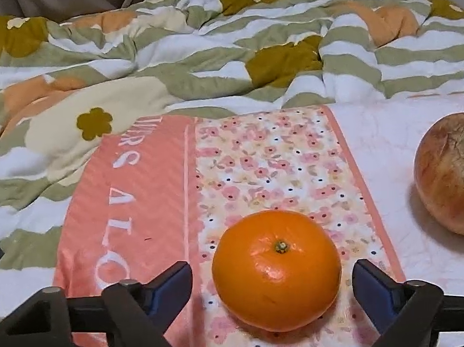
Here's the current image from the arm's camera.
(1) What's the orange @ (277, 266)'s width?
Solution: 0.055 meters
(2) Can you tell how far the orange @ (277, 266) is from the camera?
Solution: 0.144 meters
